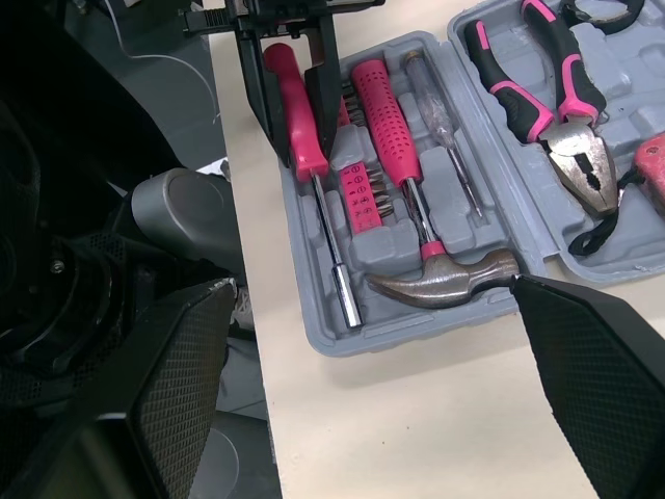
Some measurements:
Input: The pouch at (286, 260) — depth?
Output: pouch not visible
